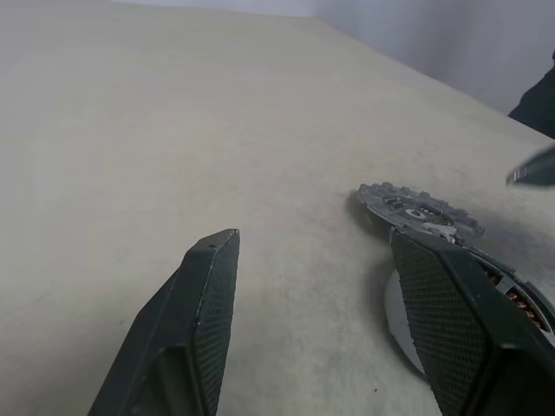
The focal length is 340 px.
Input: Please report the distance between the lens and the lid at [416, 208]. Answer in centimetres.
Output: 22.2 centimetres
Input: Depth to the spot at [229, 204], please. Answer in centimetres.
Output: 20.5 centimetres
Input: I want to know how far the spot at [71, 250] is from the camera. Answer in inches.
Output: 6.2 inches
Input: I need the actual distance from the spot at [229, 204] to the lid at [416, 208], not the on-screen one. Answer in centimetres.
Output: 12.1 centimetres
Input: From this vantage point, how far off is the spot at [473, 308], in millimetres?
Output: 62 millimetres
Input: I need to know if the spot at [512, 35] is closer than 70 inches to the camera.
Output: Yes
